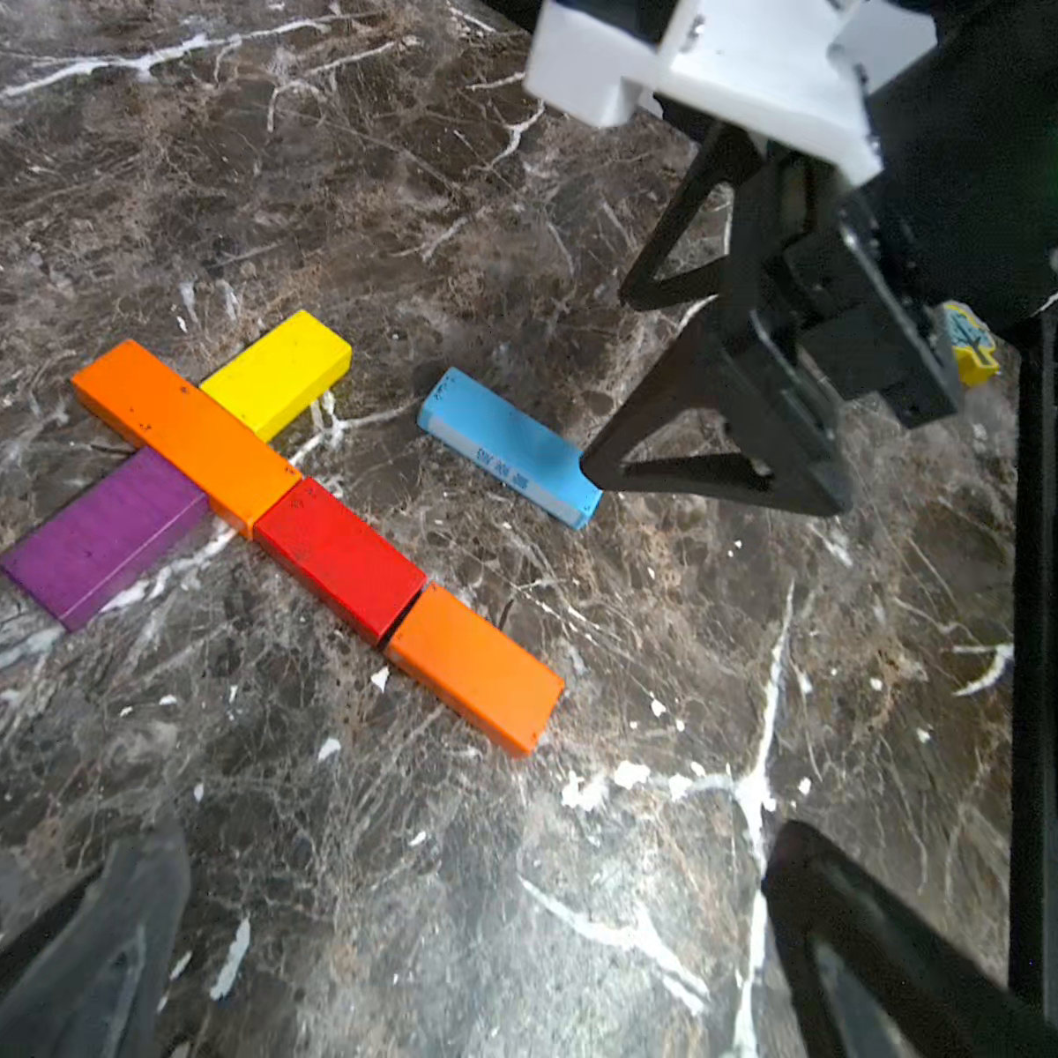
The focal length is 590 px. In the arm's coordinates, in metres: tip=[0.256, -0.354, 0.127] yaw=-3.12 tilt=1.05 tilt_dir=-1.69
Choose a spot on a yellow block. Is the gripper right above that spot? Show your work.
Yellow block: at (287, 368)
Spot straight below the gripper: (379, 878)
Offset right in the picture ~ -0.054 m
Offset up in the picture ~ 0.173 m
Picture right, in the arm's axes = (cos(yaw), sin(yaw)) = (cos(-3.12), sin(-3.12)) = (-1.000, -0.022)
Picture up, in the arm's axes = (-sin(yaw), cos(yaw)) = (0.022, -1.000)
Move = offset right * picture right + offset up * picture up = -0.054 * (-1.000, -0.022) + 0.173 * (0.022, -1.000) = (0.058, -0.172) m
Goal = tip + move = (0.256, -0.354) + (0.058, -0.172) = (0.314, -0.526) m
Distance to move = sqrt(0.058**2 + (-0.172)**2) = 0.182 m
Lined up (within 0.02 m)? 0.182 >= 0.02, so no
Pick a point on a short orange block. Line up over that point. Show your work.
Short orange block: at (452, 648)
Spot straight below the gripper: (379, 878)
Offset right in the picture ~ 0.019 m
Offset up in the picture ~ 0.067 m
Picture right, in the arm's axes = (cos(yaw), sin(yaw)) = (cos(-3.12), sin(-3.12)) = (-1.000, -0.022)
Picture up, in the arm's axes = (-sin(yaw), cos(yaw)) = (0.022, -1.000)
Move = offset right * picture right + offset up * picture up = 0.019 * (-1.000, -0.022) + 0.067 * (0.022, -1.000) = (-0.018, -0.067) m
Goal = tip + move = (0.256, -0.354) + (-0.018, -0.067) = (0.238, -0.421) m
Distance to move = sqrt((-0.018)**2 + (-0.067)**2) = 0.069 m
Lined up to begin with (within 0.02 m)? 0.069 >= 0.02, so no
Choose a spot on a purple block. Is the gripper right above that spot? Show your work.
Purple block: at (93, 548)
Spot straight below the gripper: (379, 878)
Offset right in the picture ~ -0.104 m
Offset up in the picture ~ 0.087 m
Picture right, in the arm's axes = (cos(yaw), sin(yaw)) = (cos(-3.12), sin(-3.12)) = (-1.000, -0.022)
Picture up, in the arm's axes = (-sin(yaw), cos(yaw)) = (0.022, -1.000)
Move = offset right * picture right + offset up * picture up = -0.104 * (-1.000, -0.022) + 0.087 * (0.022, -1.000) = (0.106, -0.085) m
Goal = tip + move = (0.256, -0.354) + (0.106, -0.085) = (0.362, -0.439) m
Distance to move = sqrt(0.106**2 + (-0.085)**2) = 0.136 m
Lined up (within 0.02 m)? 0.136 >= 0.02, so no
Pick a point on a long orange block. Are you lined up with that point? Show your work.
Long orange block: at (135, 391)
Spot straight below the gripper: (379, 878)
Offset right in the picture ~ -0.107 m
Offset up in the picture ~ 0.150 m
Picture right, in the arm's axes = (cos(yaw), sin(yaw)) = (cos(-3.12), sin(-3.12)) = (-1.000, -0.022)
Picture up, in the arm's axes = (-sin(yaw), cos(yaw)) = (0.022, -1.000)
Move = offset right * picture right + offset up * picture up = -0.107 * (-1.000, -0.022) + 0.150 * (0.022, -1.000) = (0.110, -0.148) m
Goal = tip + move = (0.256, -0.354) + (0.110, -0.148) = (0.366, -0.502) m
Distance to move = sqrt(0.110**2 + (-0.148)**2) = 0.184 m
Lined up (within 0.02 m)? 0.184 >= 0.02, so no
